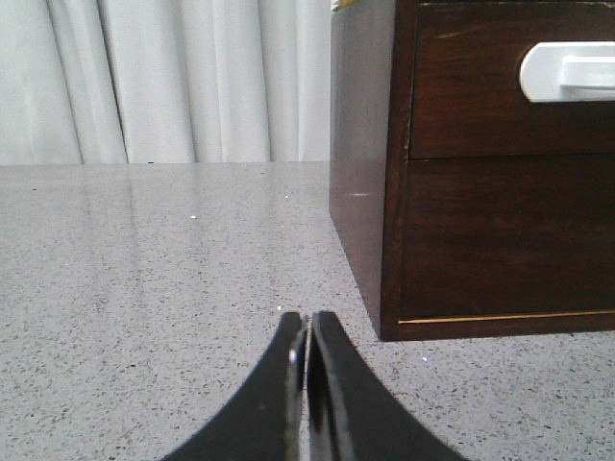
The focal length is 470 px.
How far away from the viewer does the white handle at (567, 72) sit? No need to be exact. 243 mm
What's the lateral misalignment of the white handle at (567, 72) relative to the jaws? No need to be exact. right 134 mm
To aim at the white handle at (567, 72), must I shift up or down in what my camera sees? up
